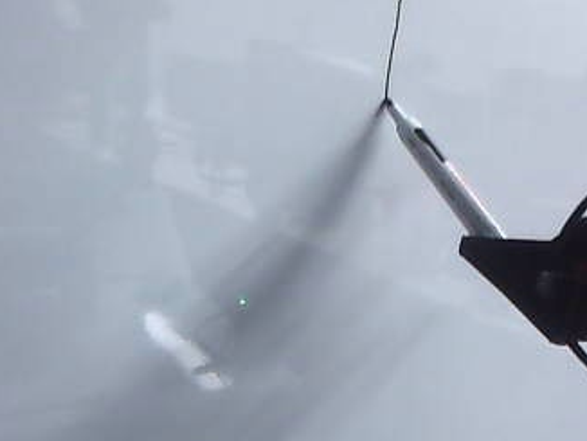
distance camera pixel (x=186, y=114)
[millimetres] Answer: 404 millimetres
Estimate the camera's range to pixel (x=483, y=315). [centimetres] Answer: 56.6 centimetres
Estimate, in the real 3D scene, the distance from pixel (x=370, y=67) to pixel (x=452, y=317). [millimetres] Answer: 189 millimetres
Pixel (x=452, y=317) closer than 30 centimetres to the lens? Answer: nope
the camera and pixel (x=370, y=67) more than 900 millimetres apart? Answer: nope
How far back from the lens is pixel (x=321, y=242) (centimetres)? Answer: 47.3 centimetres
